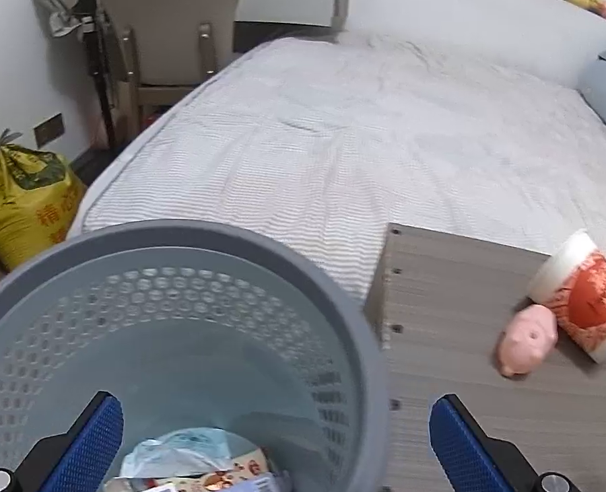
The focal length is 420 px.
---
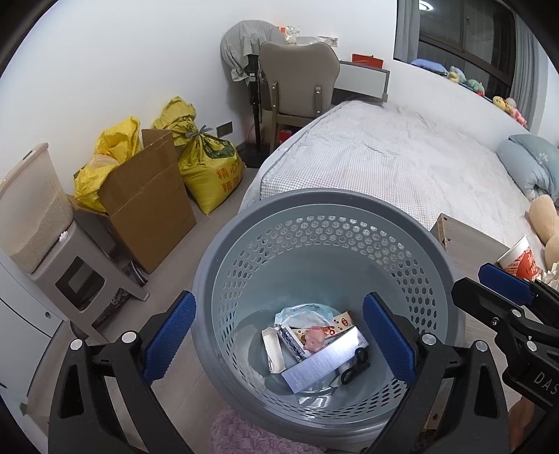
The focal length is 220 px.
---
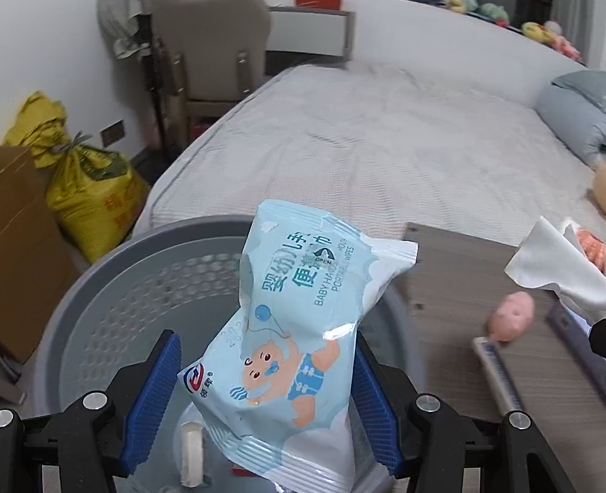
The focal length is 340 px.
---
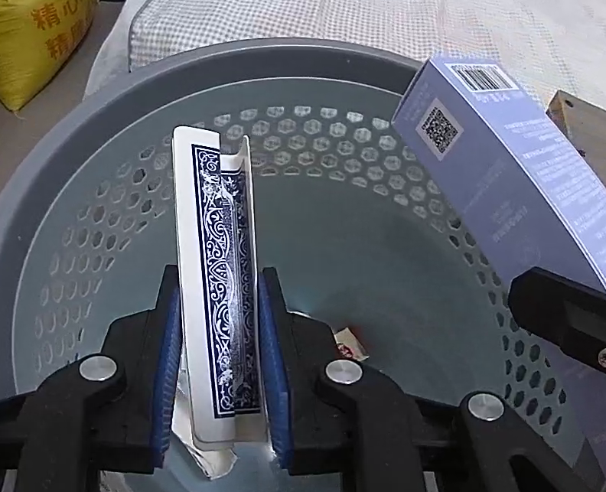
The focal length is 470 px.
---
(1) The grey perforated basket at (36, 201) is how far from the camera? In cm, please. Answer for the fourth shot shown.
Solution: 15.6
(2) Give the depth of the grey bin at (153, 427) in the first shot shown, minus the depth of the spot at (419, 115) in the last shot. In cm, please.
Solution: 22.6
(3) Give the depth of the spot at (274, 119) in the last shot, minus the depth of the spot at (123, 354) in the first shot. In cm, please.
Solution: -7.5
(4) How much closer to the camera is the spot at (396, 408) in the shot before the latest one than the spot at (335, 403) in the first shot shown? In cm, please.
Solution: 15.6
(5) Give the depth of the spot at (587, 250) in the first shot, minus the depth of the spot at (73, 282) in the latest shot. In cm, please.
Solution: 4.8
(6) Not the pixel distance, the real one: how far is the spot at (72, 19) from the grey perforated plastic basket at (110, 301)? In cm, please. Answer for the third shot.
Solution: 136.4
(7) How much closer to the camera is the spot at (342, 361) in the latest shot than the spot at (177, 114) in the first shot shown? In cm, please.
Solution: 67.7
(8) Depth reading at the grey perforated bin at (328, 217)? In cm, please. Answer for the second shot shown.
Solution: 27.7
